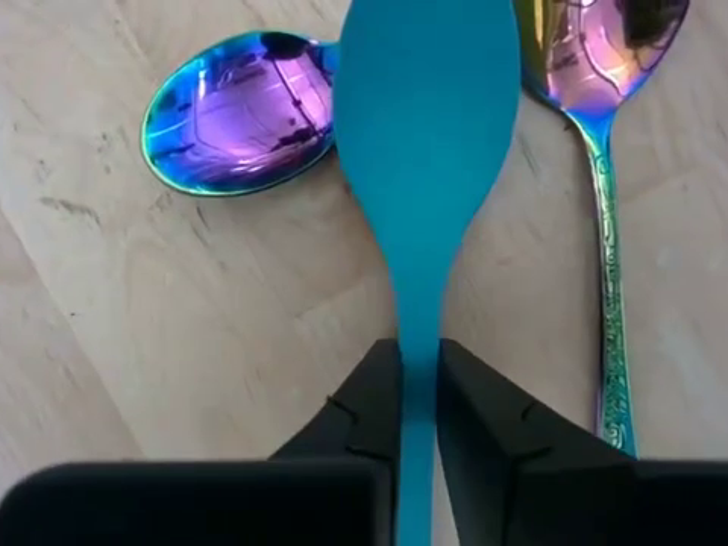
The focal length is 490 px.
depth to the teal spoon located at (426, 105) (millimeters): 79
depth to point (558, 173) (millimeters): 84
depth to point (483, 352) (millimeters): 94
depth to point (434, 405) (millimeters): 91
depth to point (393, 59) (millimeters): 78
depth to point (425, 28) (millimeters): 77
